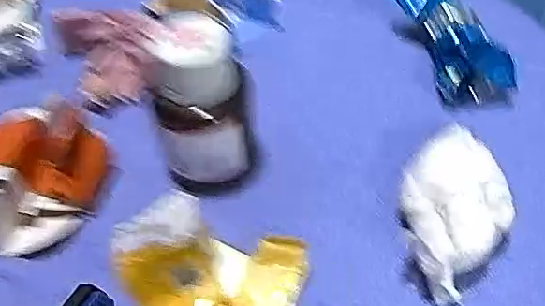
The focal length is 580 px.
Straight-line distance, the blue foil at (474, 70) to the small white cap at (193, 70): 14 cm.
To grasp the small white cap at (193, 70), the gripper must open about 3 cm.
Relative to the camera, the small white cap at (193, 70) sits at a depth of 21 cm.
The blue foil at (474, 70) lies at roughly 28 cm from the camera.
